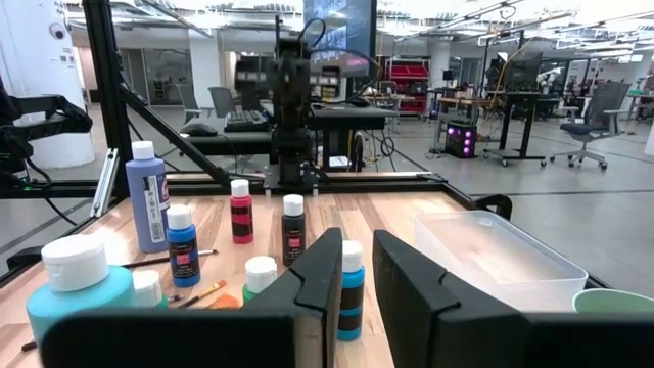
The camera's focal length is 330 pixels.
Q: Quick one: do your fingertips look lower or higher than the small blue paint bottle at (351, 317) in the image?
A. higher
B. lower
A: A. higher
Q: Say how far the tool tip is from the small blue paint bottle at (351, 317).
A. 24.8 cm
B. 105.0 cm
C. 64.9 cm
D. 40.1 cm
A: A. 24.8 cm
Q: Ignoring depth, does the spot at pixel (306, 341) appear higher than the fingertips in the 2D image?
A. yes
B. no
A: B. no
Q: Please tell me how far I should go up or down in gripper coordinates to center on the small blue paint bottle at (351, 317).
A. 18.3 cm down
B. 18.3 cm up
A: A. 18.3 cm down
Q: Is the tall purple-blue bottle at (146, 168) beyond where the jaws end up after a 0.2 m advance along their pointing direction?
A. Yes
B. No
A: A. Yes
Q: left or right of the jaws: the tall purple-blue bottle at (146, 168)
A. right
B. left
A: B. left
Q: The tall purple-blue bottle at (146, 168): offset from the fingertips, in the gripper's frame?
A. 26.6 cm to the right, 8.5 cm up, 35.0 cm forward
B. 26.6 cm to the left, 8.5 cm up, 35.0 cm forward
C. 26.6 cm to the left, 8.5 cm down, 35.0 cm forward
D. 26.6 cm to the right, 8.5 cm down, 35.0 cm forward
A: C. 26.6 cm to the left, 8.5 cm down, 35.0 cm forward
